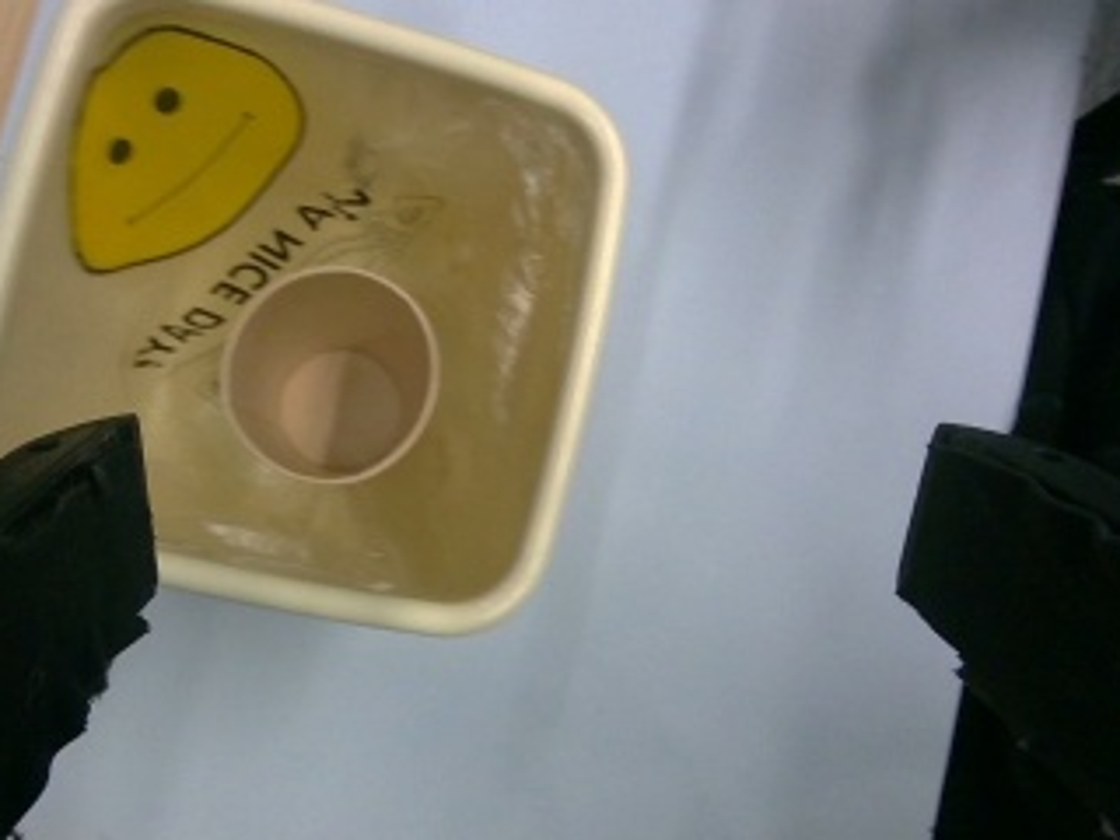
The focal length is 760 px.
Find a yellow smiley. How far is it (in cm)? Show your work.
Location: (180, 141)
Edges: (75, 237), (256, 57)
Size in the image = sqrt((256 - 75)**2 + (237 - 57)**2) = 255 px
Physical size ~ 7.6 cm
Distance from the camera = focal length * physical size / size in the image = 760 * 7.6 / 255 = 22.7 cm
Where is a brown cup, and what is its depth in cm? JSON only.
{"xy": [330, 376], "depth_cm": 32.8}
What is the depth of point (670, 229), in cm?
36.4
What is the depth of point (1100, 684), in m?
0.07
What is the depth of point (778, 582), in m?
0.36
